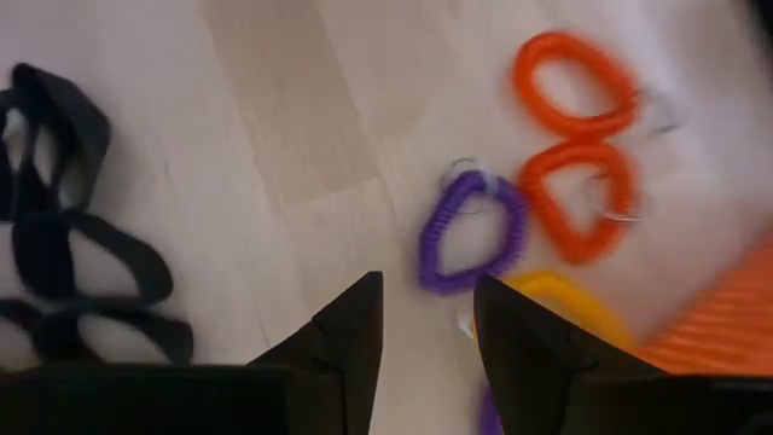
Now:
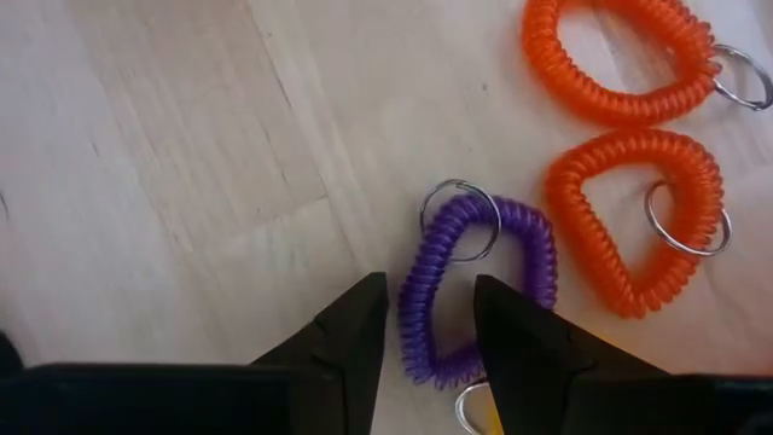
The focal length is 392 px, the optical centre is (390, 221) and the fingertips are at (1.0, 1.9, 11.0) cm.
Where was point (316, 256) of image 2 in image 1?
[370, 214]
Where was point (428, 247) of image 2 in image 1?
[441, 206]
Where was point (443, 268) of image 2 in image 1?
[452, 218]
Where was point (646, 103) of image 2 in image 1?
[591, 124]
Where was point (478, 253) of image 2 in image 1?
[478, 210]
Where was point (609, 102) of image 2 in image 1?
[568, 121]
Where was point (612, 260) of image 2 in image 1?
[568, 227]
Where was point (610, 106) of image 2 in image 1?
[568, 125]
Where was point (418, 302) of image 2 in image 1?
[432, 240]
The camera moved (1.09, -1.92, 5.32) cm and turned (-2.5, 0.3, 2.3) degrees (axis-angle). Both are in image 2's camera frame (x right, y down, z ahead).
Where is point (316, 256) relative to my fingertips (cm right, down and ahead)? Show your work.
In image 1: (370, 214)
Lens distortion: small
Corrected for the turn = (370, 214) rotated by (2.5, -0.3, -2.3) degrees = (367, 198)
Disparity in y = 198 − 256 = -58 px
Pixels from centre = 198 − 221 = -23 px
Depth = (focal length × move down − pixels from centre × move ahead) / disparity = (392 × (-1.92) − (-23) × 5.32) / (-58) = (-752.64 − (-122.36)) / (-58) = -630.28 / (-58) = 10.9 cm
Right of the camera = (x − centre x) × depth / focal length = (316 − 390) × 10.9 / 392 = -2.1 cm
Down from the camera = (y − centre y) × depth / focal length = (256 − 221) × 10.9 / 392 = 1.0 cm
Offset = (right, down, depth) − fingertips = (-2.1, 1.0, 10.9) − (1.0, 1.9, 11.0) = (-3.1, -0.9, -0.1) cm
Between the fingers? maybe
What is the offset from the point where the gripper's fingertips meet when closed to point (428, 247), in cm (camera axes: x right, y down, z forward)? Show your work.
In image 1: (441, 206)
Lens distortion: small
Corrected for the turn = (441, 206) rotated by (2.5, -0.3, -2.3) degrees = (438, 187)
Disparity in y = 187 − 247 = -60 px
Pixels from centre = 187 − 221 = -34 px
Depth = (focal length × move down − pixels from centre × move ahead) / disparity = (392 × (-1.92) − (-34) × 5.32) / (-60) = (-752.64 − (-180.88)) / (-60) = -571.76 / (-60) = 9.5 cm
Right of the camera = (x − centre x) × depth / focal length = (428 − 390) × 9.5 / 392 = 0.9 cm
Down from the camera = (y − centre y) × depth / focal length = (247 − 221) × 9.5 / 392 = 0.6 cm
Offset = (right, down, depth) − fingertips = (0.9, 0.6, 9.5) − (1.0, 1.9, 11.0) = (-0.1, -1.3, -1.5) cm
Between the fingers? maybe
